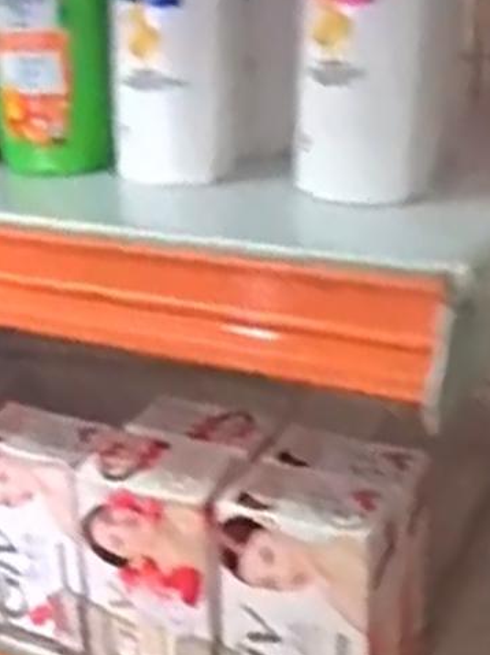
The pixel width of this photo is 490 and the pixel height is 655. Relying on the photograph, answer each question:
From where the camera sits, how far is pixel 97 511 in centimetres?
38.9

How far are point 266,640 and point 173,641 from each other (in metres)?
0.04

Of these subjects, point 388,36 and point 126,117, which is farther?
point 126,117

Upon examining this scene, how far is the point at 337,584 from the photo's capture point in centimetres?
34.3

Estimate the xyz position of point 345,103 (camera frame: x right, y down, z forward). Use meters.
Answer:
(0.036, -0.080, 0.349)

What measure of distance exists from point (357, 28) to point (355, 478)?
0.16 metres

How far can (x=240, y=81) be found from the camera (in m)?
0.42

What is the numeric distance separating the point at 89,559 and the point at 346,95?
0.21 meters

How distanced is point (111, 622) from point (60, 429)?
0.08 meters

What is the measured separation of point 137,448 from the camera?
1.292 feet

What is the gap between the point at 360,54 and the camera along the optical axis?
342 mm

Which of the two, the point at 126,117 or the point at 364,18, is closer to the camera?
the point at 364,18

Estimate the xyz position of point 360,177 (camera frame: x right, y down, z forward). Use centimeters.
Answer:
(4.2, -5.5, 35.8)

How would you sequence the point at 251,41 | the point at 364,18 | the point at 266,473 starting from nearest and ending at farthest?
the point at 364,18 < the point at 266,473 < the point at 251,41

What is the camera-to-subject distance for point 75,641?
16.62 inches

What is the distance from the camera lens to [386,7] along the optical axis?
33.6cm

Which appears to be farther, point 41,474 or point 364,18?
point 41,474

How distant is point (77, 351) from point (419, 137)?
510 mm

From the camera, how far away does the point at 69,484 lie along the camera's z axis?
1.291ft

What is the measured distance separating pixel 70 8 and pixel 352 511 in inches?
9.09

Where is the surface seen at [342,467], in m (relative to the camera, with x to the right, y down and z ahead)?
(0.037, 0.053, 0.380)

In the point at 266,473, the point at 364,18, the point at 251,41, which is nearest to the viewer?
the point at 364,18

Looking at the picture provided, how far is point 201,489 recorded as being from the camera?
0.36m
